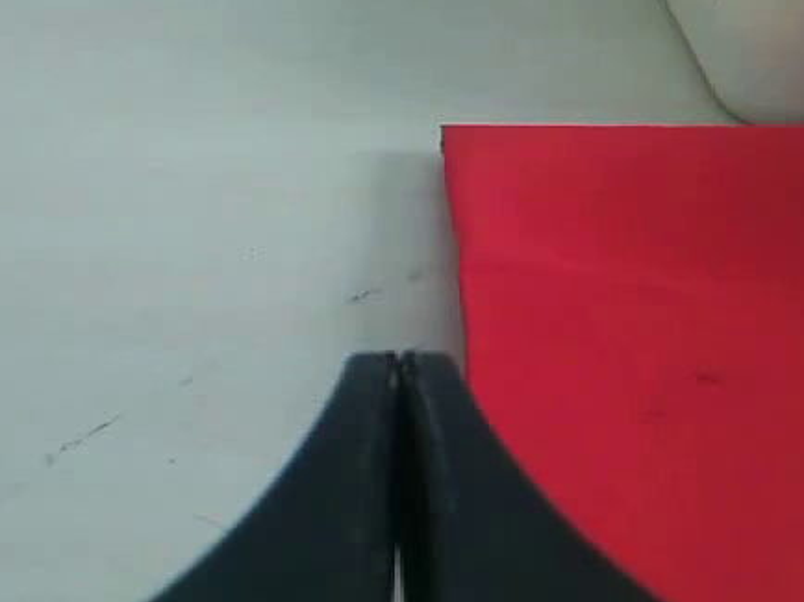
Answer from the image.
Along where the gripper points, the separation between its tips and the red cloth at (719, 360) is 19.6 cm.
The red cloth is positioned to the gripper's right.
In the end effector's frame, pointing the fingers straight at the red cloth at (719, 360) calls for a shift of 11.9 cm right and 11.3 cm down.
